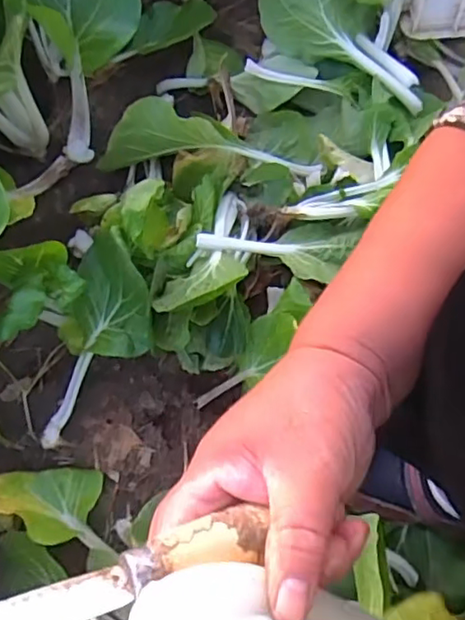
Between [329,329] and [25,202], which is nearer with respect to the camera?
[329,329]

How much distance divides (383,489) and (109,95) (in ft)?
1.786

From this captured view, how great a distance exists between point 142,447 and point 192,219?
0.228 m

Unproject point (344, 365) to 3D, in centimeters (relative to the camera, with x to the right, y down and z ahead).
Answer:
(5.1, 2.5, 27.1)

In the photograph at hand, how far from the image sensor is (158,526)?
0.250 metres

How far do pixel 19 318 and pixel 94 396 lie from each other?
0.460 ft

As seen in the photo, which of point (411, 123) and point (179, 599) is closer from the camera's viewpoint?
point (179, 599)

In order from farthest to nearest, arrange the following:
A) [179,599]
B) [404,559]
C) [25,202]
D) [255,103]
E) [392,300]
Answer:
[255,103], [25,202], [404,559], [392,300], [179,599]

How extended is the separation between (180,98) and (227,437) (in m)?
0.531

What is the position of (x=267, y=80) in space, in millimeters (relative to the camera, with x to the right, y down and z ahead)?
(40, -264, 657)

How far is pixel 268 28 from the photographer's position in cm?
66.2

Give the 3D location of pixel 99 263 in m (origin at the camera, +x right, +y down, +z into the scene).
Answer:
(-0.122, -0.043, 0.550)

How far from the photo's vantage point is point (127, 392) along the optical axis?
1.983 feet

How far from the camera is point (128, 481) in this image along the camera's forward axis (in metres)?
0.580

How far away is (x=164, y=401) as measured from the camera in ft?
1.974

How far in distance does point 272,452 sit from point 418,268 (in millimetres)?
114

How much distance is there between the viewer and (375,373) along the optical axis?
0.914 feet

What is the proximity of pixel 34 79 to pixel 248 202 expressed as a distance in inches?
12.76

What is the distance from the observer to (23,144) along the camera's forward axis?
2.134 feet

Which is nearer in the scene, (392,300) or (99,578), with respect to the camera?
(99,578)

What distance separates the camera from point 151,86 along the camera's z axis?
723mm

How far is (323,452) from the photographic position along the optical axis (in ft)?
0.791

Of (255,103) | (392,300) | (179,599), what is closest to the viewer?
(179,599)
